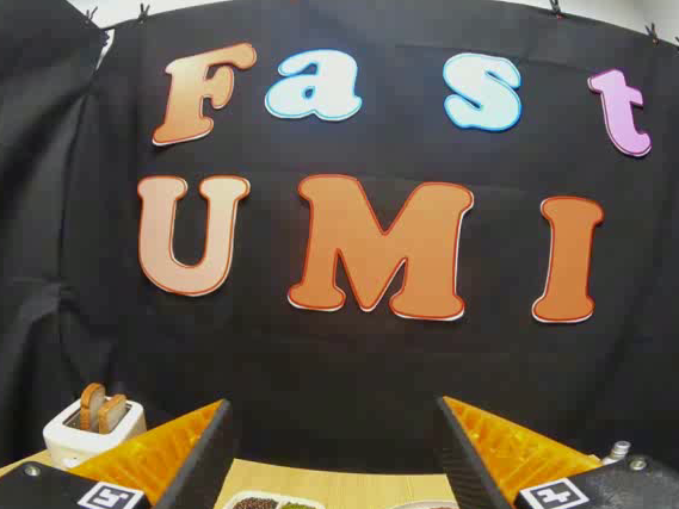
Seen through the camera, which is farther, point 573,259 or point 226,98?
point 226,98

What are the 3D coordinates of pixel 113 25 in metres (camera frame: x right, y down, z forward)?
(-0.745, -0.859, 0.911)

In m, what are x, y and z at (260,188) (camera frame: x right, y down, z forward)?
(-0.174, -0.166, 0.841)

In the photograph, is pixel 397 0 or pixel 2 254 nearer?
pixel 2 254

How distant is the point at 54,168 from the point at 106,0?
32.83 inches

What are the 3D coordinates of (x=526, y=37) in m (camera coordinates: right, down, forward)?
(0.495, -0.649, 0.789)

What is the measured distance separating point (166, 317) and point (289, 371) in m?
0.33

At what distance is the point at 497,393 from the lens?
0.76 meters

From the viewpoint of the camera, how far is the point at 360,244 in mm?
807

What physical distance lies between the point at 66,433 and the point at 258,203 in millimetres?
649

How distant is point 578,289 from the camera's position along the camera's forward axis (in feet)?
2.47

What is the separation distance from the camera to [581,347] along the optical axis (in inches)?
29.40

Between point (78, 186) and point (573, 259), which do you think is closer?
point (573, 259)

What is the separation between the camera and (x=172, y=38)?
89.3cm

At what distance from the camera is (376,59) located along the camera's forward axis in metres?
0.83

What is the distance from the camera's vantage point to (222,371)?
0.84 m

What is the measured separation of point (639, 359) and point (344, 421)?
2.432ft

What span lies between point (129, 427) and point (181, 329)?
38.9cm

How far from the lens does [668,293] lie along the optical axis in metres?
0.72

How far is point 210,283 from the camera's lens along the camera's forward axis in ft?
2.80

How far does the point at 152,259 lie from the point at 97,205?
24.1cm
